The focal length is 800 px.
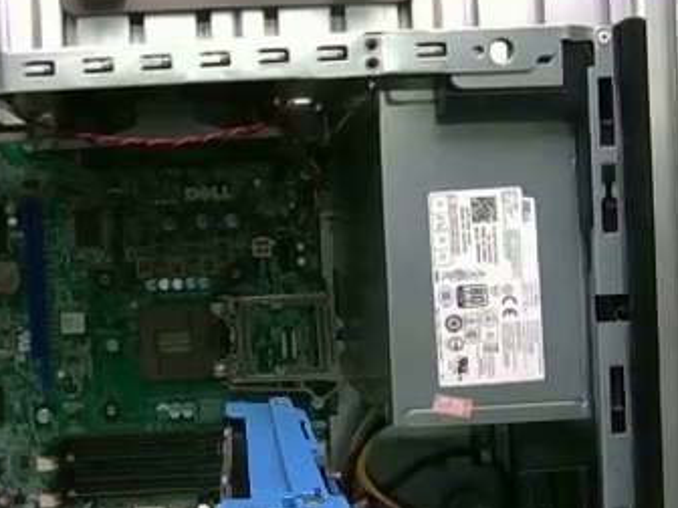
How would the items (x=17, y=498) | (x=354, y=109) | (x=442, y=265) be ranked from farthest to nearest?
(x=17, y=498), (x=354, y=109), (x=442, y=265)

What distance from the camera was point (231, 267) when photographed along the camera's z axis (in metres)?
0.452

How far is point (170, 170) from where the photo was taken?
0.448 m

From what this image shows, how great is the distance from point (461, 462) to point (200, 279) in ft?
0.616

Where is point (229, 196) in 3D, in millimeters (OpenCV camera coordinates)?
(-63, -33, 452)

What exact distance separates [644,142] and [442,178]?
76mm

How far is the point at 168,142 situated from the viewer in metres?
0.299

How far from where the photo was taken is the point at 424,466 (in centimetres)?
47.7

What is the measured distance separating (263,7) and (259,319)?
18.3cm

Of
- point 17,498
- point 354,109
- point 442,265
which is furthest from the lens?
point 17,498

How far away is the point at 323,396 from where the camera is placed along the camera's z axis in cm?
45.8

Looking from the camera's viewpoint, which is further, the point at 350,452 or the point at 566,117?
the point at 350,452

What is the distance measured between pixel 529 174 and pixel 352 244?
10.4cm

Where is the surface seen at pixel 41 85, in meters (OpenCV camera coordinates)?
(-0.111, -0.063, 0.288)

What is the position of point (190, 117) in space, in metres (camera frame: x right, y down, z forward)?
(-0.058, -0.053, 0.310)

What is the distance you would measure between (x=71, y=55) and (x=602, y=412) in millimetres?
245

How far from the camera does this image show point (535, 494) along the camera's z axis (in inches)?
13.18

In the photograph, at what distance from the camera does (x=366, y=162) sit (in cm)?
35.4

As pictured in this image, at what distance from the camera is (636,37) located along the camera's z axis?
32.1cm

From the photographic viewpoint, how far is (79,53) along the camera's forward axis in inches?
11.45

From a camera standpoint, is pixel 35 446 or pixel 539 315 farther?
pixel 35 446

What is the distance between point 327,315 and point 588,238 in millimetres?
162
